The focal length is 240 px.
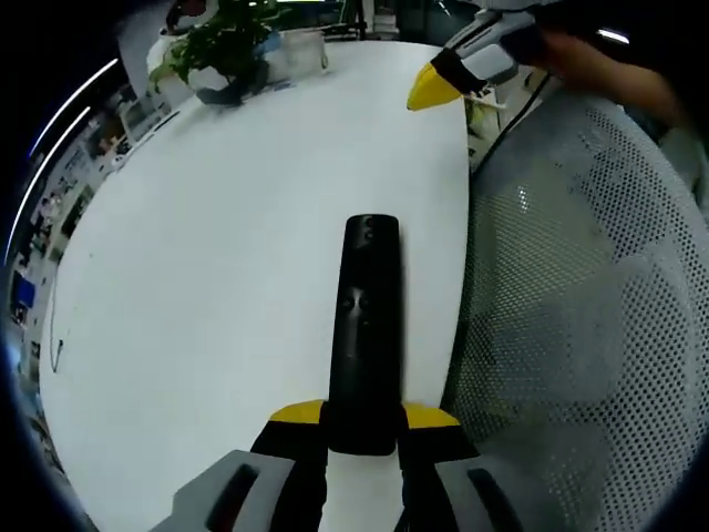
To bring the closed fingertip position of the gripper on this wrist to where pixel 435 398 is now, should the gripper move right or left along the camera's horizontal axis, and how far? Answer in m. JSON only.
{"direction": "right", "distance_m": 0.044}

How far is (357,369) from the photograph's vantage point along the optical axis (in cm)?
10.9

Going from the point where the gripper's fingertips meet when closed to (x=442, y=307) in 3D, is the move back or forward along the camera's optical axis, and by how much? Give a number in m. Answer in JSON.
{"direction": "forward", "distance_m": 0.022}

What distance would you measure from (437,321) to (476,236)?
82mm

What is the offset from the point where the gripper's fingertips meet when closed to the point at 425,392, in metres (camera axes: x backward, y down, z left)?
(0.000, 0.014, -0.038)

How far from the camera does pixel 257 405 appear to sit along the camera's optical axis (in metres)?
0.123

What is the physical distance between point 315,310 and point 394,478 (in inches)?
4.67

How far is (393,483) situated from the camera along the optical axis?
101 millimetres

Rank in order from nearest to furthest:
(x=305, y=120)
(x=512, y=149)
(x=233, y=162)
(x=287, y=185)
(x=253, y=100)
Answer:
(x=512, y=149)
(x=287, y=185)
(x=233, y=162)
(x=305, y=120)
(x=253, y=100)

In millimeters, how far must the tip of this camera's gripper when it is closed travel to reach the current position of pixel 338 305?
41

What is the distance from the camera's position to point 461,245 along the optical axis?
0.166 metres

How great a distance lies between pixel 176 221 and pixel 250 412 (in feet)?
0.735

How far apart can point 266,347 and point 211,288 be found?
0.073 meters

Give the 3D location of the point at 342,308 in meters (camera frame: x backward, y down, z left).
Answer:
(-0.119, 0.013, 0.012)

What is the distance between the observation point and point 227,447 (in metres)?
0.109

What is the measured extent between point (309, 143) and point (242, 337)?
21.9 cm

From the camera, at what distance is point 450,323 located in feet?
0.466

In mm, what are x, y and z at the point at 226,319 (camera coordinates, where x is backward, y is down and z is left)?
(-148, 26, 102)

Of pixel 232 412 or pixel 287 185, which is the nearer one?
pixel 232 412

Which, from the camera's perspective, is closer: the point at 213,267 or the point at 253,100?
the point at 213,267

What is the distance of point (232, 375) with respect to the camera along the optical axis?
5.16 inches

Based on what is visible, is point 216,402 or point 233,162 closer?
point 216,402

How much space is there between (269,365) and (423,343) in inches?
3.86

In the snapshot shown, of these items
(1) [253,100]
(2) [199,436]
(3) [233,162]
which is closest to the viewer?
(2) [199,436]

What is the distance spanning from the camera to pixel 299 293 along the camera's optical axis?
0.155 m

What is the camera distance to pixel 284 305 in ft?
0.496

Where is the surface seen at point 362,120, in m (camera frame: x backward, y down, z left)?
(-0.250, -0.212, 0.005)
